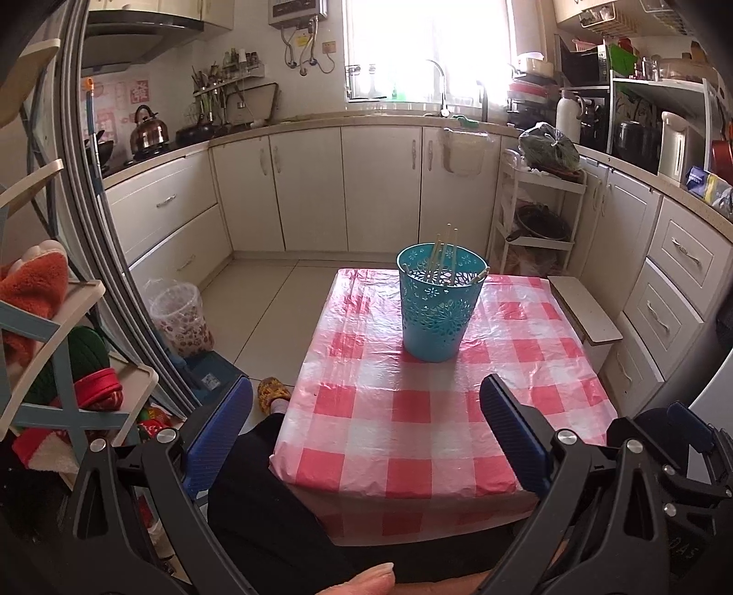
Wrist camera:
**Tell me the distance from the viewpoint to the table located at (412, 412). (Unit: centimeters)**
The range from the camera to the table located at (412, 412) is 37.0 centimeters.

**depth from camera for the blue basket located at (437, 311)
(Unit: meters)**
The depth of the blue basket located at (437, 311) is 0.376 meters.

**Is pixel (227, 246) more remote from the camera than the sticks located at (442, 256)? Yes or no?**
yes

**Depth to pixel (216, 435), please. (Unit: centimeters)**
Measured from the camera, pixel (216, 435) is 7.5 centimeters away.

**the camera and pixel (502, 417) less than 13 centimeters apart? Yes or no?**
yes

